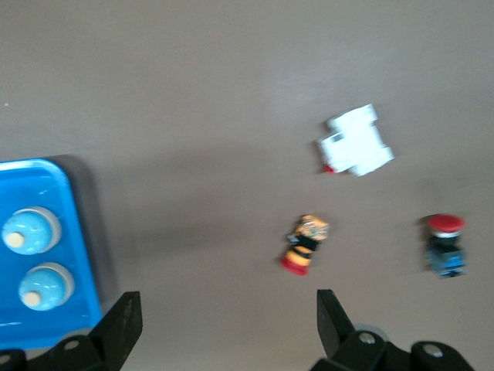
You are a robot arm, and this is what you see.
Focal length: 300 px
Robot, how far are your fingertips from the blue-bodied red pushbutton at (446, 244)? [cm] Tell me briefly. The blue-bodied red pushbutton at (446, 244) is 34.6 cm away.
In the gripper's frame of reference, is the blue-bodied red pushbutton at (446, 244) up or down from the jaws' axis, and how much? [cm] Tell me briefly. The gripper should go 4.0 cm down.
